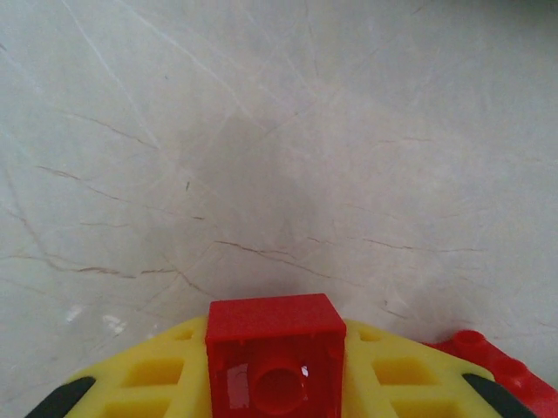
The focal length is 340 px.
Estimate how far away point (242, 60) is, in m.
0.096
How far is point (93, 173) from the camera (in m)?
0.095
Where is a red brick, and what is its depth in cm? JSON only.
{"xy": [275, 348], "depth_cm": 7.2}
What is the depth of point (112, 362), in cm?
6.7
